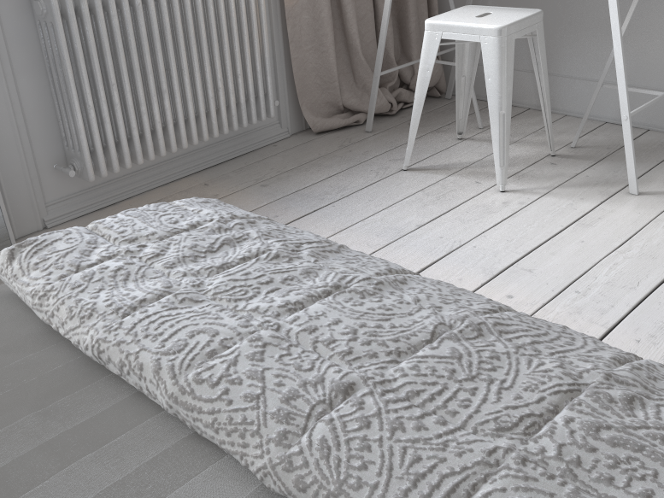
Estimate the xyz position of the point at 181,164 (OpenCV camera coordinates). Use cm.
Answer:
(-57, -32, 285)

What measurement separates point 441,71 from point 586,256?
5.18 feet

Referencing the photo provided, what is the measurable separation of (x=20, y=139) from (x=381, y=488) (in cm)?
212

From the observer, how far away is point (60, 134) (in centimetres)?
247

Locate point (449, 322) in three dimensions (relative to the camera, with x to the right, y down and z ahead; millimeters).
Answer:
(118, 74, 769)

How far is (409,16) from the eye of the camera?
3253 millimetres

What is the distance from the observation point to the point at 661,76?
291cm

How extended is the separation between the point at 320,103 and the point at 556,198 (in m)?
1.16

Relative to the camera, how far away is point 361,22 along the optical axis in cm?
314

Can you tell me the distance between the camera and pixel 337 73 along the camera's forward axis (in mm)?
3128

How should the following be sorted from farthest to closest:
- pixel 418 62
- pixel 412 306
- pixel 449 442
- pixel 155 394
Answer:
pixel 418 62
pixel 412 306
pixel 155 394
pixel 449 442

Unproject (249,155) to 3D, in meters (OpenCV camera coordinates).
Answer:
(-0.33, -0.38, 3.02)

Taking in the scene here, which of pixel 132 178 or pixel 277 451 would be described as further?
pixel 132 178

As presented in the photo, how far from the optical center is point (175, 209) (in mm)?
1098

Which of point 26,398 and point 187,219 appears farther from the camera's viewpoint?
point 187,219

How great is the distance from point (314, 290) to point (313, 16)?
2.37 m

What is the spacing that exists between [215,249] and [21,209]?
1694 millimetres

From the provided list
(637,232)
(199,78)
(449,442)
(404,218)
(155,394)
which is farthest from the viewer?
(199,78)

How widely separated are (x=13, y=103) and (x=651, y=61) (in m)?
2.29

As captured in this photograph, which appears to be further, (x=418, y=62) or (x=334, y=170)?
(x=418, y=62)

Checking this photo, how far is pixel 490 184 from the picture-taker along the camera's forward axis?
2.61 metres

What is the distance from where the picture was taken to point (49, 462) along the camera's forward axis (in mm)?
684

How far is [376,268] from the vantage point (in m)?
0.91
